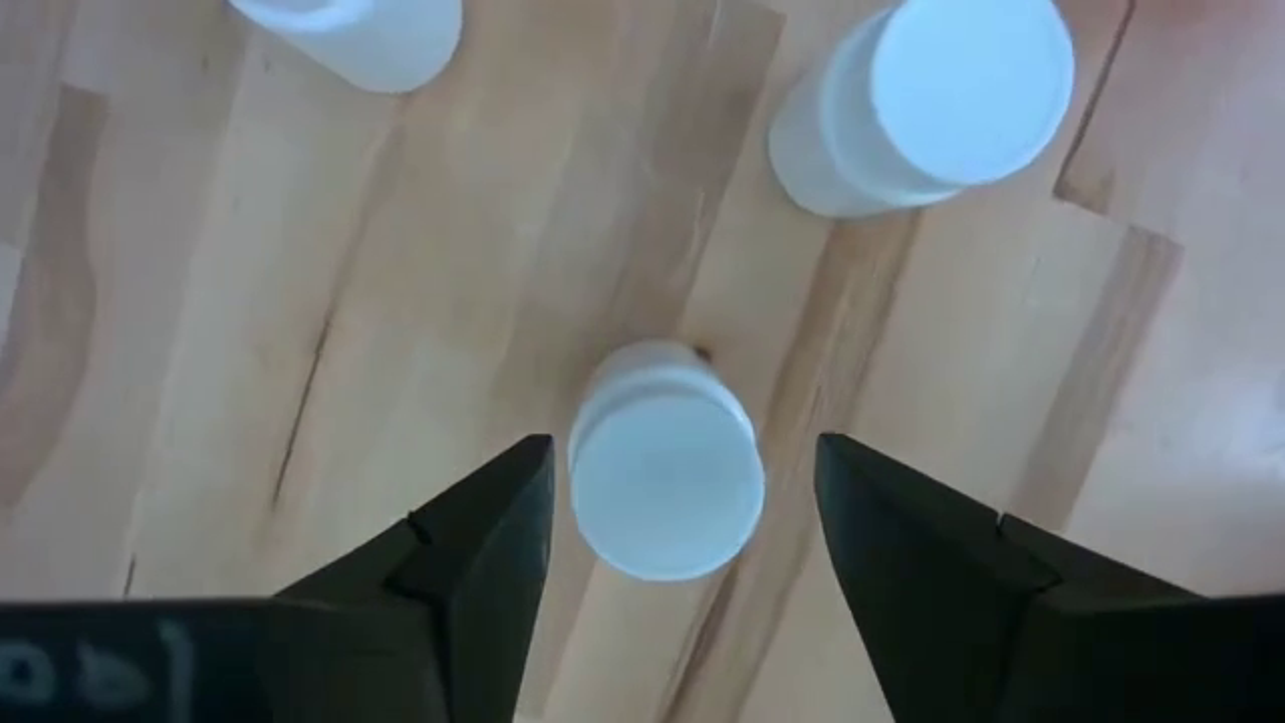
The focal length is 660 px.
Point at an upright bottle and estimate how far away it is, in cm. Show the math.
Position in the image: (663, 478)
Edges: (569, 469), (757, 452)
Span in pixels = √((757 − 569)² + (469 − 452)²) = 189 px
Actual span ≈ 3.4 cm
Depth = focal length × actual span ÷ span in pixels = 660 × 3.4 ÷ 189 = 11.9 cm
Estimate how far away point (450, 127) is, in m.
0.175
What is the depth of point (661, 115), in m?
0.176
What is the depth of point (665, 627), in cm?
19.4
